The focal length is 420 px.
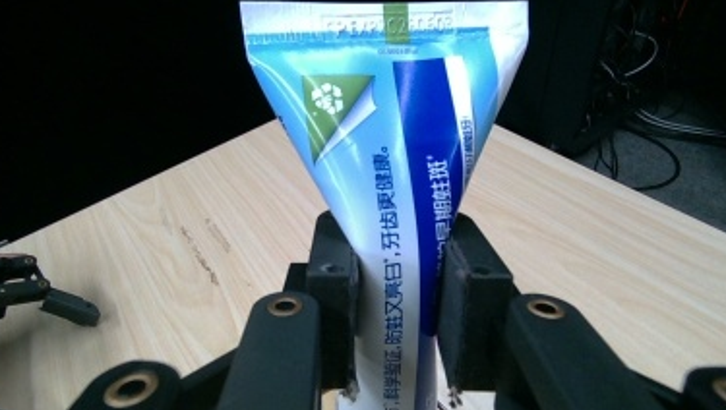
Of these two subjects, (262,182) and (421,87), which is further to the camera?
(262,182)

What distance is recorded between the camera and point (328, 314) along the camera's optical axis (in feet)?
0.246

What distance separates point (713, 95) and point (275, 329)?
1802 millimetres

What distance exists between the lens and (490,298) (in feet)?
0.238

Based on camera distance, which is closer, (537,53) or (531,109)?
(537,53)

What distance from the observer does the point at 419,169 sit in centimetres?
7.9

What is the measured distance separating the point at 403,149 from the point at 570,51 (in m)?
1.355

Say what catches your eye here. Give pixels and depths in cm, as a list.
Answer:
- tube (395, 161): 7.9 cm

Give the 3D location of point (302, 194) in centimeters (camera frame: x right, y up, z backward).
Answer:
(-6.0, 1.1, -42.1)

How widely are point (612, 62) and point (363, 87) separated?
58.85 inches

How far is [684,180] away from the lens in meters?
1.332

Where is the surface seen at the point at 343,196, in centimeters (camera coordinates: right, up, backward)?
(-0.4, 0.2, -8.1)

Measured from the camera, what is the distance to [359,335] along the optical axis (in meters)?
0.087

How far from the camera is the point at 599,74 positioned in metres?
1.279

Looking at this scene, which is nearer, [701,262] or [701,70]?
[701,262]

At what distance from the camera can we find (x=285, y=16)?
0.074m

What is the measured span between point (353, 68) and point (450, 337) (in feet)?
0.175

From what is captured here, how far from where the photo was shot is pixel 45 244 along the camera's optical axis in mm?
412
